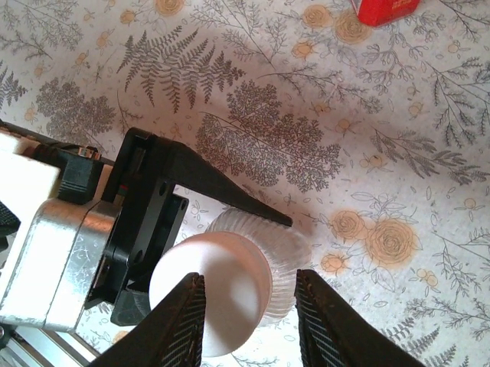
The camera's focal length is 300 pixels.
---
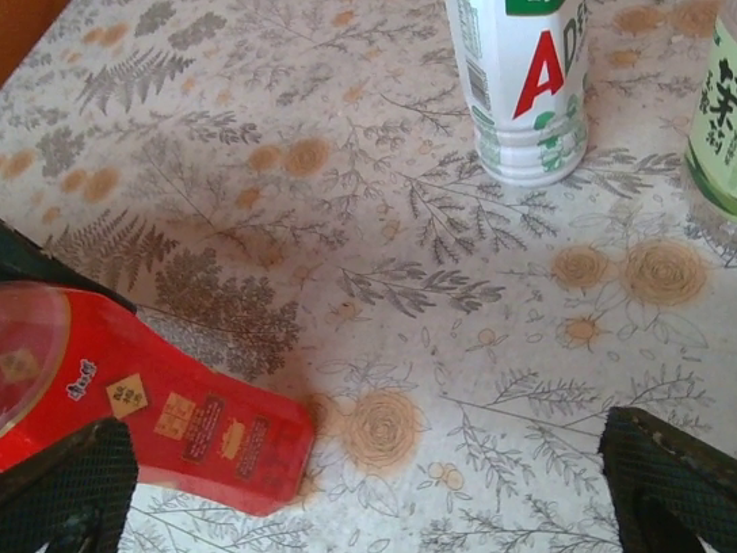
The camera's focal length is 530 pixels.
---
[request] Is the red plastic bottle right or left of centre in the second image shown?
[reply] Left
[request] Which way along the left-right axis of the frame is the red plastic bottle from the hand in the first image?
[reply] Right
